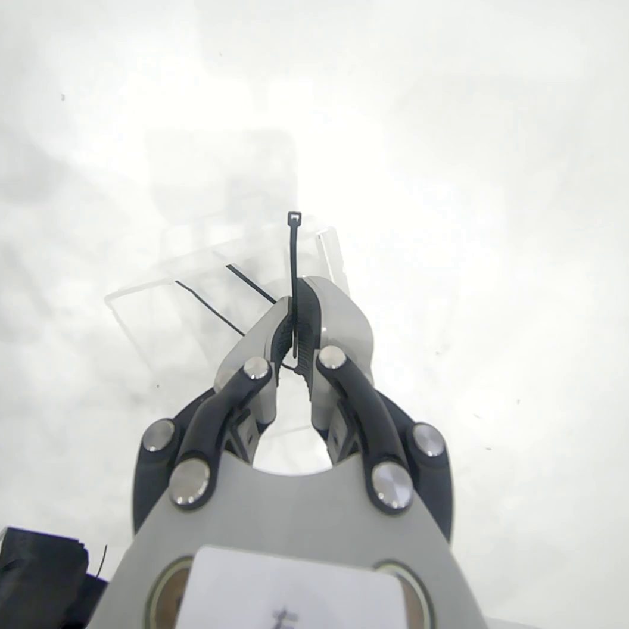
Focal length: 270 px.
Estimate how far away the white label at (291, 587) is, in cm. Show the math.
Actual span ≈ 3.8 cm
Opposite edges: (186, 587), (401, 587)
Apparent span = 401 − 186 = 215 px
Distance from the camera = focal length × actual span ÷ apparent span = 270 × 3.8 ÷ 215 = 4.8 cm
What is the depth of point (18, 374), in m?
0.161
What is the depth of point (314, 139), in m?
0.120
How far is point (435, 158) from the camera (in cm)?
12.5
